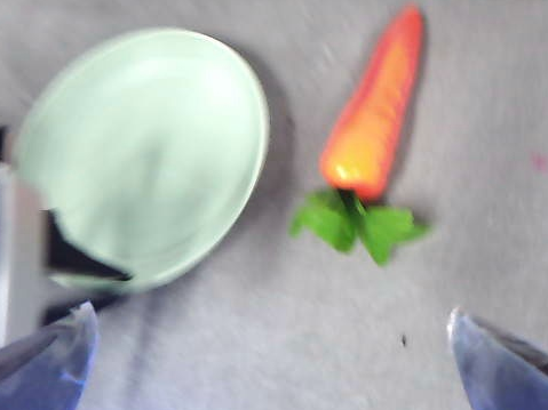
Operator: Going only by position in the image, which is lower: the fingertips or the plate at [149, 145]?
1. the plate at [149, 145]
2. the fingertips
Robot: 2
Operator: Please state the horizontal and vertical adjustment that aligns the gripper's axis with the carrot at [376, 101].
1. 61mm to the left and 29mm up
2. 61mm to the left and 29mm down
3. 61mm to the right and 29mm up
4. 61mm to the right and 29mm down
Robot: 3
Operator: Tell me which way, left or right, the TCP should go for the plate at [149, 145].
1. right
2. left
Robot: 2
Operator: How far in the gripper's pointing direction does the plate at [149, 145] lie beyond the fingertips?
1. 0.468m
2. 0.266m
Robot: 2
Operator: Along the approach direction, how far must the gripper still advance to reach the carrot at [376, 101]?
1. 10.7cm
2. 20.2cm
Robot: 2
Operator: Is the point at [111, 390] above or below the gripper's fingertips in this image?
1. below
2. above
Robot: 1
